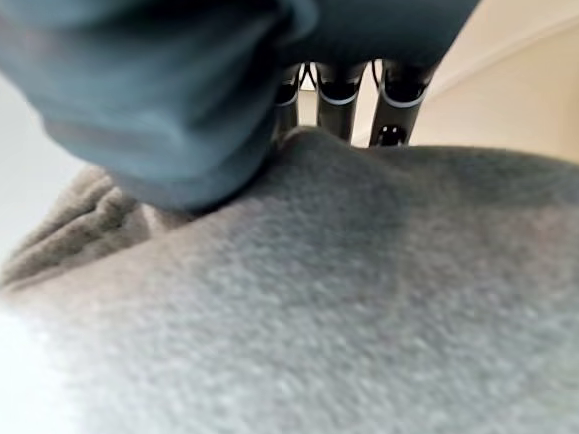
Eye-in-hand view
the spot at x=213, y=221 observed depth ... 7.1 cm.
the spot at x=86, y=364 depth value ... 5.7 cm.
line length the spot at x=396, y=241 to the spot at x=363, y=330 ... 2.1 cm.
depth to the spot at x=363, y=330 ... 6.1 cm.
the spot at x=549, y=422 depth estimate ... 5.6 cm.
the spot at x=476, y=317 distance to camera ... 6.3 cm.
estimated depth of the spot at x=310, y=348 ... 6.0 cm.
